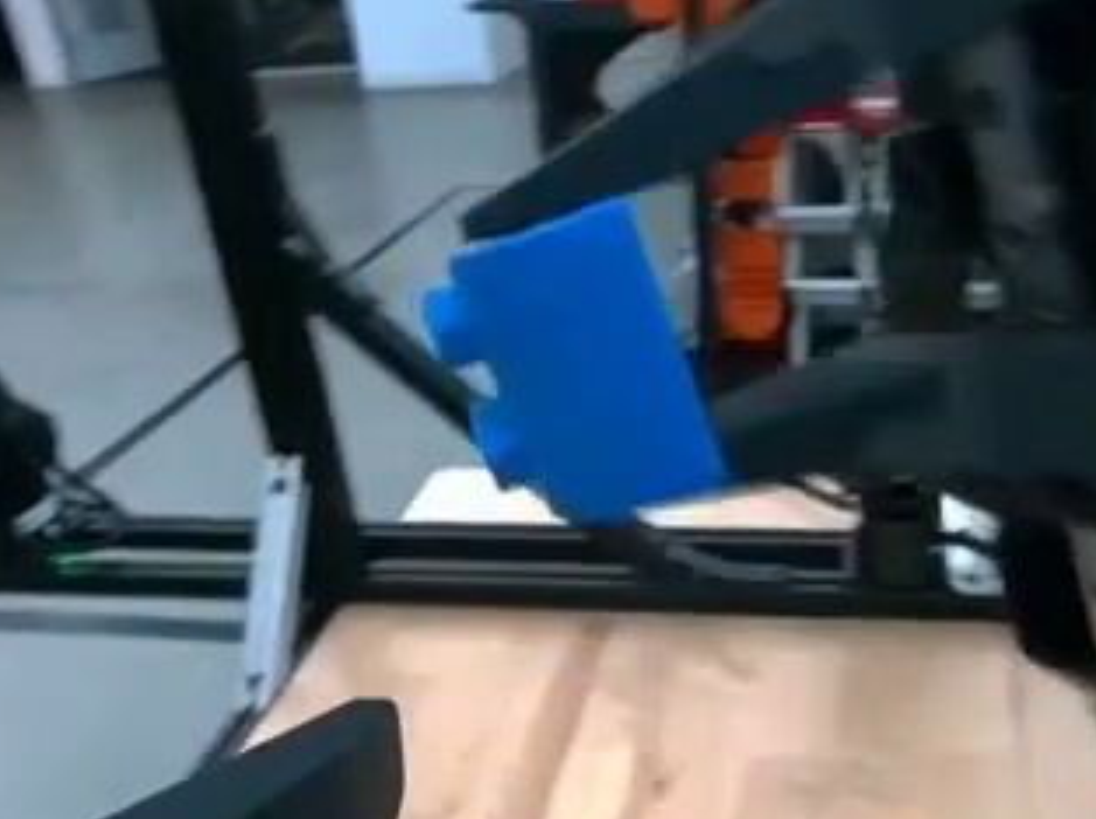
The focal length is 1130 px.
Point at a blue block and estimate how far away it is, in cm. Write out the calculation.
Pixel: (548, 313)
Opposite edges: (517, 236), (620, 514)
Size in the image = sqrt((620 - 517)^2 + (514 - 236)^2) = 296 px
True size ≈ 3.1 cm
Depth = focal length * true size / size in the image = 1130 * 3.1 / 296 = 11.8 cm
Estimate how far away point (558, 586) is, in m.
0.71
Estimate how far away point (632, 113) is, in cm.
13.6
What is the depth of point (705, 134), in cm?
13.8
